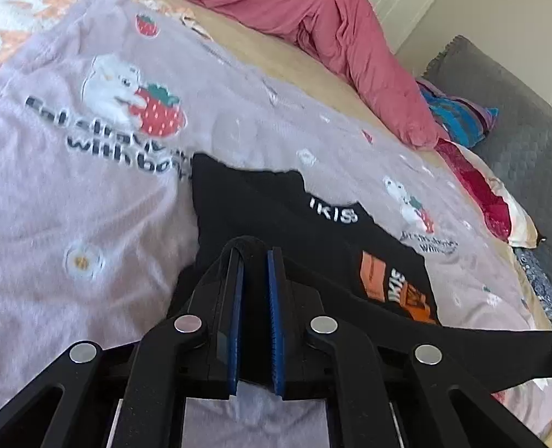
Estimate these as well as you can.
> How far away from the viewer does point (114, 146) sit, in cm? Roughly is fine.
32 cm
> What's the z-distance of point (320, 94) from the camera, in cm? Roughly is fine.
90 cm
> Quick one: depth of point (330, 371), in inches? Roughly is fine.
3 in
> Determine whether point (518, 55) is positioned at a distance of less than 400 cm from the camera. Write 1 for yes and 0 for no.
1
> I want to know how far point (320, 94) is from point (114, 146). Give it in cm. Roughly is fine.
72 cm
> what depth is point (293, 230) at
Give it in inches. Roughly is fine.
15 in
